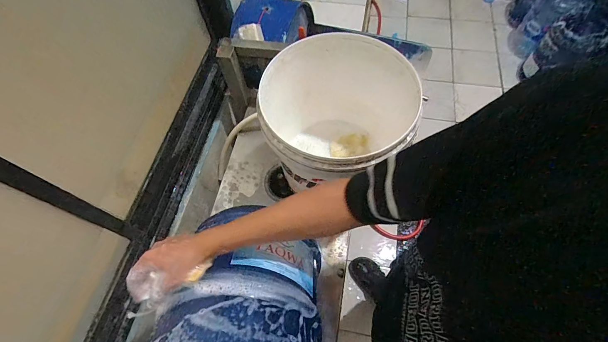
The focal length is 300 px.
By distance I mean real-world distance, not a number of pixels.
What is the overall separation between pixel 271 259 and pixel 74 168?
2.775 ft

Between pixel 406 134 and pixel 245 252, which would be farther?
pixel 406 134

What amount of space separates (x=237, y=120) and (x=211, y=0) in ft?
1.208

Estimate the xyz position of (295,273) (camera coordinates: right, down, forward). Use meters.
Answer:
(-0.014, 0.165, 0.480)

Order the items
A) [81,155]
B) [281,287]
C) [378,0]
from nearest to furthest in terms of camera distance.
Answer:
[281,287], [81,155], [378,0]

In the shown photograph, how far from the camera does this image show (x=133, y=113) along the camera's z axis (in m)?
1.034

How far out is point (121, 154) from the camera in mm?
1039

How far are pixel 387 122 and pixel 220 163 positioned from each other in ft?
1.789

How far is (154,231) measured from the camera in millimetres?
745

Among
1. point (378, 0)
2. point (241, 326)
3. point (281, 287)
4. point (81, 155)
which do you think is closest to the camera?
point (241, 326)

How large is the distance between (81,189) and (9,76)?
0.360m

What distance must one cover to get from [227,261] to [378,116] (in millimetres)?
529

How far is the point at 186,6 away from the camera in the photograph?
34.79 inches

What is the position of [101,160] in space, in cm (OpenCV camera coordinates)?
(-67.8, -3.5, 100.2)

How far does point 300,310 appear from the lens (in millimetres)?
432

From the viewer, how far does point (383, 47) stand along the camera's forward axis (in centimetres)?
60.1

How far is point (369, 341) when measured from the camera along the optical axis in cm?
126.7

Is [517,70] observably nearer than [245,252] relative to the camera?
No

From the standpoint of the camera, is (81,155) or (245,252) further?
(81,155)

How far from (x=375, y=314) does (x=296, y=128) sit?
927mm

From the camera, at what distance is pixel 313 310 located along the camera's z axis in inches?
17.93

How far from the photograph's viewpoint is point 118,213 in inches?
40.81

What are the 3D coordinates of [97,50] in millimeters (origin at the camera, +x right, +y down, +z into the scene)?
(-617, -361, 894)
